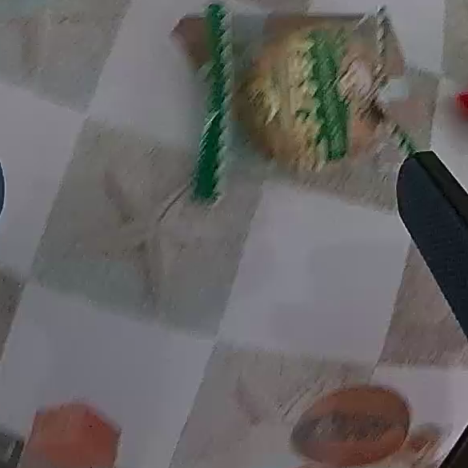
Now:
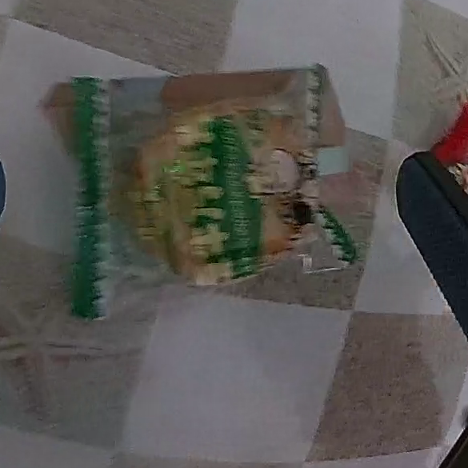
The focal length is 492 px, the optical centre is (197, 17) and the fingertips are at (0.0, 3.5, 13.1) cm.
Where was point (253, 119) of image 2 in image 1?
[340, 35]
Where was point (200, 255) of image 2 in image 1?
[301, 141]
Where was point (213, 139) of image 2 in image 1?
[311, 46]
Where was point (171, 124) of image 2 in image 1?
[280, 38]
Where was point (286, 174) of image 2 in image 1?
[363, 80]
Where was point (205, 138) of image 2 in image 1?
[305, 47]
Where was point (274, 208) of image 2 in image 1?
[356, 105]
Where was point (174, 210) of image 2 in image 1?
[282, 102]
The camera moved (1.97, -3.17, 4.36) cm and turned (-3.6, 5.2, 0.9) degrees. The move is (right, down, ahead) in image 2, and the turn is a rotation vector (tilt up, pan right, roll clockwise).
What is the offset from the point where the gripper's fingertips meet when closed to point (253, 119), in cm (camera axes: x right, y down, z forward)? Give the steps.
Same point in image 1: (340, 35)
Lens distortion: small
Without the rotation = (340, 35) rotated by (3.6, -5.2, -0.9) degrees = (293, 2)
Parallax in y = 2 - 119 = -117 px
Pixels from centre = 2 - 17 = -15 px
Depth = (focal length * move down - pixels from centre * move ahead) / parallax = (492 * (-3.17) - (-15) * 4.36) / (-117) = (-1559.64 - (-65.4)) / (-117) = -1494.24 / (-117) = 12.8 cm
Right of the camera = (x - centre x) * depth / focal length = (253 - 197) * 12.8 / 492 = 1.5 cm
Down from the camera = (y - centre y) * depth / focal length = (119 - 17) * 12.8 / 492 = 2.7 cm
Offset = (right, down, depth) - fingertips = (1.5, 2.7, 12.8) - (0.0, 3.5, 13.1) = (1.5, -0.8, -0.3) cm
Between the fingers? yes
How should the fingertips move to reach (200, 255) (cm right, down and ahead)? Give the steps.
Same point in image 1: (301, 141)
Lens distortion: too large to triangulate
Depth ≈ 11.7 cm
Right of the camera ≈ 0.1 cm
Down from the camera ≈ 6.2 cm
Offset = (right, down, depth) - fingertips = (0.1, 6.2, 11.7) - (0.0, 3.5, 13.1) = (0.1, 2.7, -1.4) cm
Between the fingers? no
